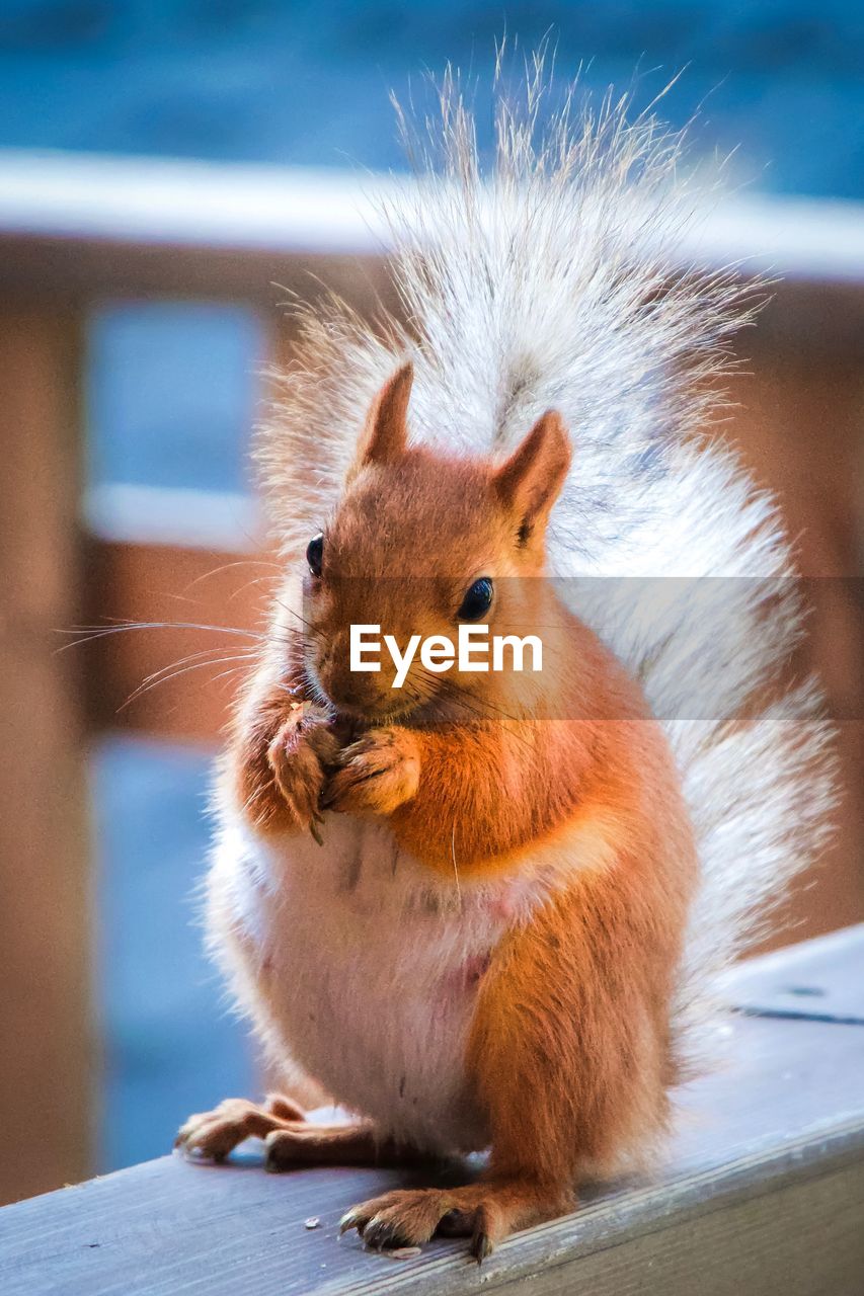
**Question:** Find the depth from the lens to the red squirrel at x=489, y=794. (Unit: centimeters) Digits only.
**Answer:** 42.3

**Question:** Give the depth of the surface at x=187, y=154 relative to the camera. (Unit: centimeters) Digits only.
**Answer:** 47.9

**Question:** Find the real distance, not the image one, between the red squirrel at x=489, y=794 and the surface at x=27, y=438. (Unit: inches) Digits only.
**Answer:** 5.1

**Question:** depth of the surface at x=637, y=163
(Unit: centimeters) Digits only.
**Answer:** 47.2

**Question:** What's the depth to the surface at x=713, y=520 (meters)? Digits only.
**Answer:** 0.491

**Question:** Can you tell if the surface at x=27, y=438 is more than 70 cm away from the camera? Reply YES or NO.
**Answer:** NO.

